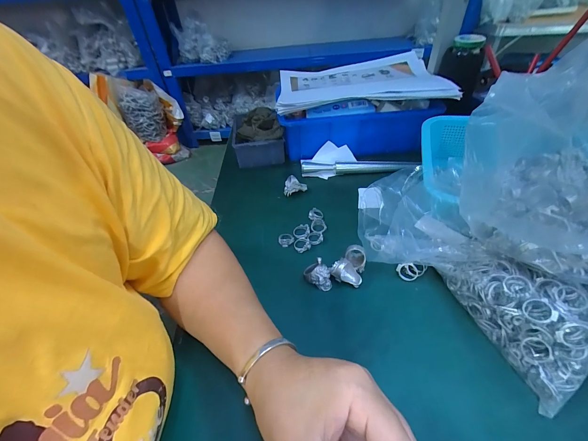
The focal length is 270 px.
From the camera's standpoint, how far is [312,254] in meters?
0.363

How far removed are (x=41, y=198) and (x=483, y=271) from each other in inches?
13.74

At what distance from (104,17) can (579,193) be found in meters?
2.902

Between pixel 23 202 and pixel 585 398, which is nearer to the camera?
pixel 23 202

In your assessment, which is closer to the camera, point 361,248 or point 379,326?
point 379,326

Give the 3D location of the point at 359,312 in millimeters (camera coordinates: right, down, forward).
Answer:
(71, 101, 297)

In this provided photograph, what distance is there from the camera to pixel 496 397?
0.234 metres

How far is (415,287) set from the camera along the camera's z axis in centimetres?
31.8

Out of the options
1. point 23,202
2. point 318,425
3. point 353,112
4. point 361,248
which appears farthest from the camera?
point 353,112

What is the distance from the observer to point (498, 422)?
22.1 centimetres

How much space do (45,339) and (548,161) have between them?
0.409 meters

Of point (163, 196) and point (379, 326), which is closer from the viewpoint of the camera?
point (163, 196)

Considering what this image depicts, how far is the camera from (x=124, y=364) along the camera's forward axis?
0.174m

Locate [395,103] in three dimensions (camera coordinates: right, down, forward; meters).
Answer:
(0.173, -0.198, 0.459)

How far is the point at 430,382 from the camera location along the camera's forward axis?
0.794 ft

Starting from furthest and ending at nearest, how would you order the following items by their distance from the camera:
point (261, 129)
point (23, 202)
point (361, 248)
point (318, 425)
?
point (261, 129) > point (361, 248) > point (318, 425) > point (23, 202)

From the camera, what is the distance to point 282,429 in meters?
0.158

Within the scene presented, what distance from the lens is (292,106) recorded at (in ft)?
1.507

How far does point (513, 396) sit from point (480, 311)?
0.072 metres

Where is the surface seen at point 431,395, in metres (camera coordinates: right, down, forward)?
(0.120, 0.152, 0.235)

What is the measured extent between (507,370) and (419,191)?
0.199 m

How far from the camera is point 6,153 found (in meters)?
0.123

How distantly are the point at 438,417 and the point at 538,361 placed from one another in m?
0.097
